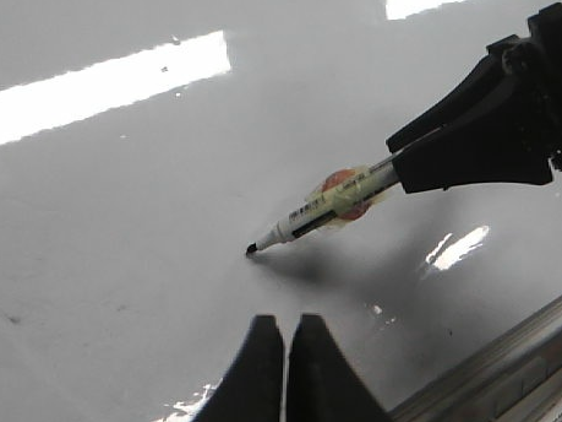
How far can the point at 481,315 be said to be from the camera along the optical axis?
405 mm

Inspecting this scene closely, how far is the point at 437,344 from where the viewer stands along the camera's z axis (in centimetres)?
38.6

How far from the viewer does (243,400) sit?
8.3cm

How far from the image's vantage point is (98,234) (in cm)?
32.1

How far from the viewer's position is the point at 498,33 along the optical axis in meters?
0.504

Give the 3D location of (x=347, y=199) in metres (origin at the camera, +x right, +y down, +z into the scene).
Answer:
(0.036, -0.006, 0.324)

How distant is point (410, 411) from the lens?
0.362m

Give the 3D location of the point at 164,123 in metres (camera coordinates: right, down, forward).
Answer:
(-0.069, -0.052, 0.356)

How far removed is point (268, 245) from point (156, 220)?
6.6 centimetres

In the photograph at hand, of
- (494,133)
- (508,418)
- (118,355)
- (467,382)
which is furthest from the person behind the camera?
(508,418)

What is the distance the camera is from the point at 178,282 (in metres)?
0.331

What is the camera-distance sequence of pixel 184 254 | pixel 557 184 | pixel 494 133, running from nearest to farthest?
pixel 494 133
pixel 184 254
pixel 557 184

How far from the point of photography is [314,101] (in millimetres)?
405

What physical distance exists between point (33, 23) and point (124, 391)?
0.208 metres

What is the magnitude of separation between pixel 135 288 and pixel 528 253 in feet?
0.931

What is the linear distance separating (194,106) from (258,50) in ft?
0.217

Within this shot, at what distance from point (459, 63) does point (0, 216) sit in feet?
1.149

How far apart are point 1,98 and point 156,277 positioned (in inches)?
4.95

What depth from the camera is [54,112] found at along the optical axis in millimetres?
331

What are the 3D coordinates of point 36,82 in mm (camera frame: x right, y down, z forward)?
(-135, -71, 332)

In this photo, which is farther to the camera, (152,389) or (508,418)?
(508,418)

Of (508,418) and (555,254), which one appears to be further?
(508,418)

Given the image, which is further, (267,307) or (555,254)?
(555,254)
